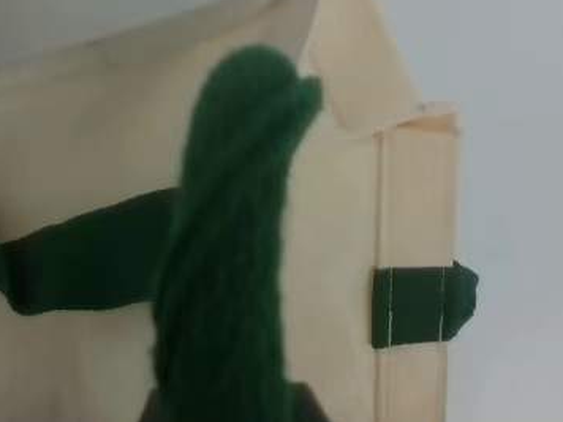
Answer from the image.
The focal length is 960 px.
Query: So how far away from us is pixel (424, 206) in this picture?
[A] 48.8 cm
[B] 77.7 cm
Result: [A] 48.8 cm
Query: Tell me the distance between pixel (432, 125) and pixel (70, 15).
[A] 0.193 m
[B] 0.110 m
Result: [A] 0.193 m
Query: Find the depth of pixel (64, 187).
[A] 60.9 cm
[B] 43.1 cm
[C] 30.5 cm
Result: [B] 43.1 cm
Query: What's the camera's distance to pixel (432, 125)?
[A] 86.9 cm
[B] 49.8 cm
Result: [B] 49.8 cm
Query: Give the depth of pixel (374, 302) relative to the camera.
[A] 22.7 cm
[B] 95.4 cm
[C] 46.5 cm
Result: [C] 46.5 cm
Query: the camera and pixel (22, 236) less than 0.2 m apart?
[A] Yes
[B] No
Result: [B] No
